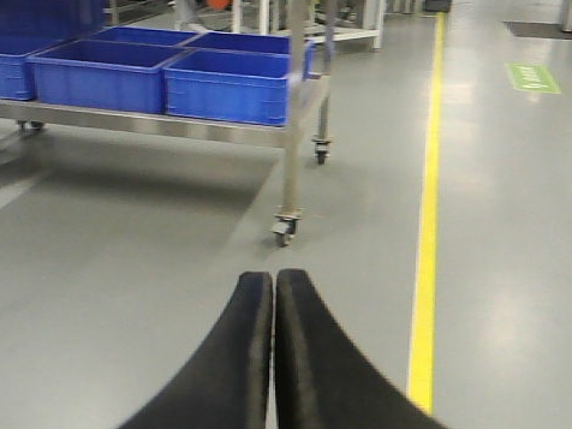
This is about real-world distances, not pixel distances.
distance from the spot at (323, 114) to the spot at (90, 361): 155 cm
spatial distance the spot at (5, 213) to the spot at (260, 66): 107 cm
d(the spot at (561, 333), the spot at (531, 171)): 118 cm
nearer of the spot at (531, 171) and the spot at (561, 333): the spot at (561, 333)
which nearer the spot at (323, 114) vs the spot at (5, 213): the spot at (5, 213)
